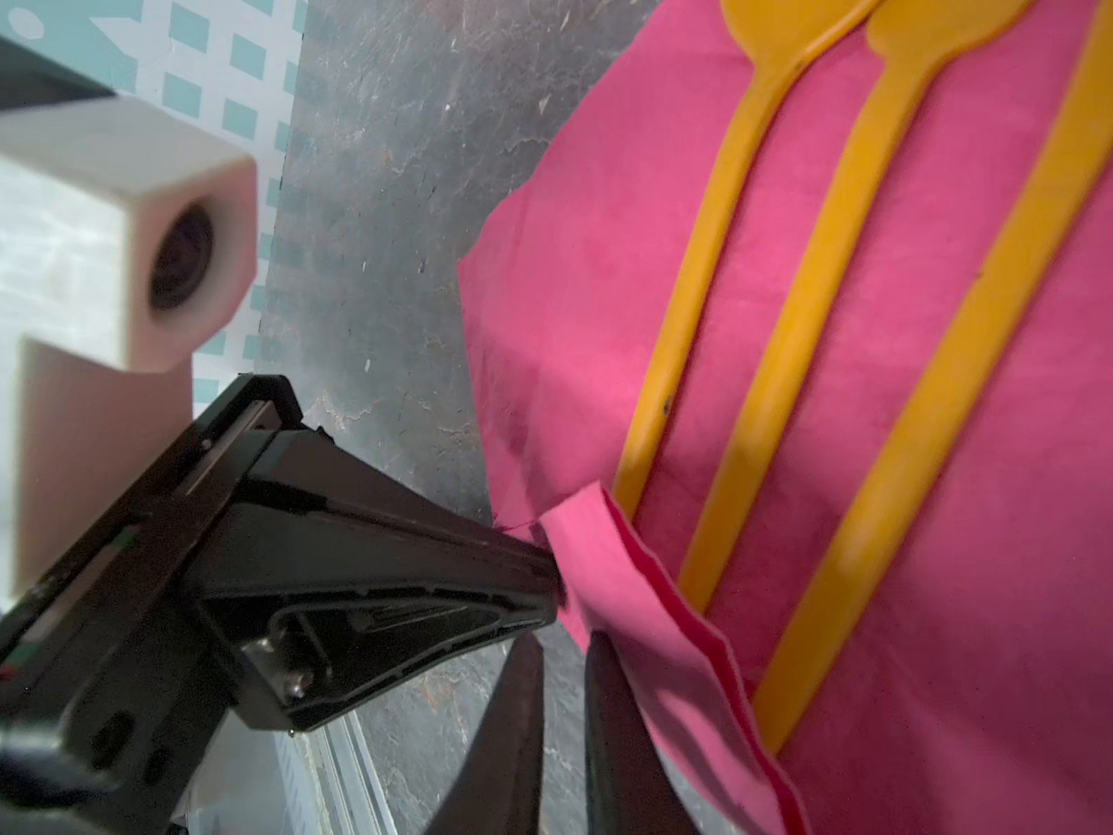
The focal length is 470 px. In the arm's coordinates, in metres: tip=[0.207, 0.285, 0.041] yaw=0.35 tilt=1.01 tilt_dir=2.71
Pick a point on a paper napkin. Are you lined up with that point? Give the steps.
Paper napkin: at (1100, 507)
Spot straight below the gripper: (643, 637)
Offset right in the image ≈ 0.077 m
Offset up in the image ≈ 0.030 m
Image right, in the arm's axes = (cos(yaw), sin(yaw)) = (cos(0.35), sin(0.35)) = (0.939, 0.343)
Image up, in the arm's axes = (-sin(yaw), cos(yaw)) = (-0.343, 0.939)
Move = offset right × image right + offset up × image up = 0.077 × (0.939, 0.343) + 0.030 × (-0.343, 0.939) = (0.062, 0.055) m
Target = tip + move = (0.207, 0.285) + (0.062, 0.055) = (0.269, 0.340) m
Distance to move = √(0.062² + 0.055²) = 0.083 m
Lined up (within 0.02 m)? 0.083 ≥ 0.02, so no
